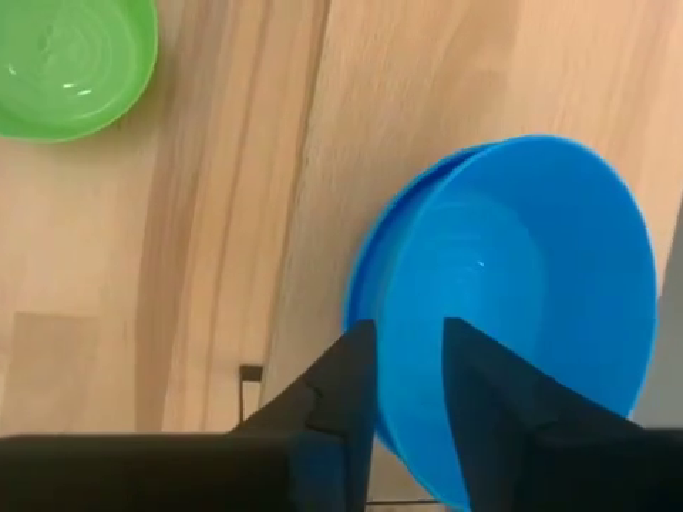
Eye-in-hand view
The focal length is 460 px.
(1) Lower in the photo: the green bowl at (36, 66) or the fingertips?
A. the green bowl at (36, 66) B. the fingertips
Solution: B
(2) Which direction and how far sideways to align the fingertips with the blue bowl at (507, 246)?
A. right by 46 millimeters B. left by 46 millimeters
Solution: A
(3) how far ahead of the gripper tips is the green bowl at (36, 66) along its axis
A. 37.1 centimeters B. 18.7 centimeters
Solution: B
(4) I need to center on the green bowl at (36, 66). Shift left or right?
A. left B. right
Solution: A
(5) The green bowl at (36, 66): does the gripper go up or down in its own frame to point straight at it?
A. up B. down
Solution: A
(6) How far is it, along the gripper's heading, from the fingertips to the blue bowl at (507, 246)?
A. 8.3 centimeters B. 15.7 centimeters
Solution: A
